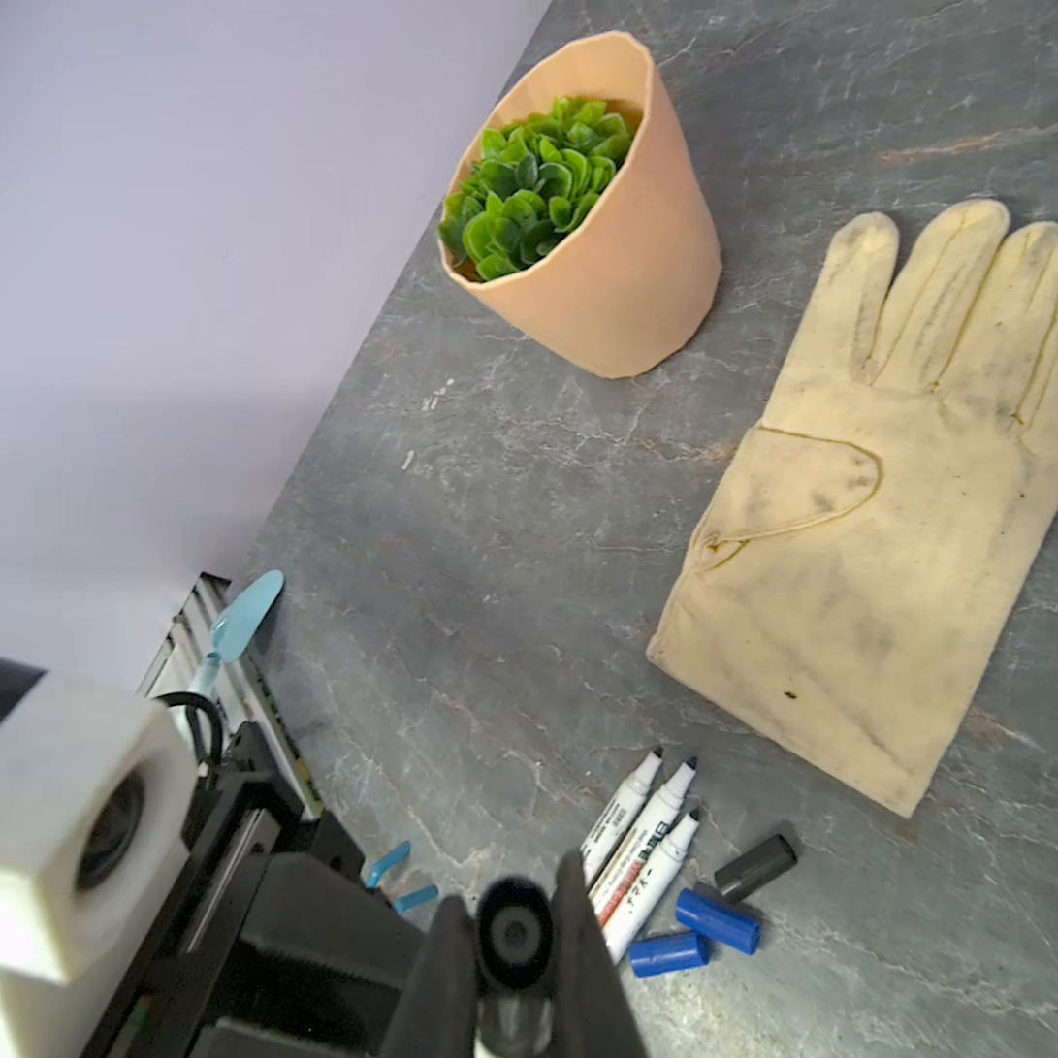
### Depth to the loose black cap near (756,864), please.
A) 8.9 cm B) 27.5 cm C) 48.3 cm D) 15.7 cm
B

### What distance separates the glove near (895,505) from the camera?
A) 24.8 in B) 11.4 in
B

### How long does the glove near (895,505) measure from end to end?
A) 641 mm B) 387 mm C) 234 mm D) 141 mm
C

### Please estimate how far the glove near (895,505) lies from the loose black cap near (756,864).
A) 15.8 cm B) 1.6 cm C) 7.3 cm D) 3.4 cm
A

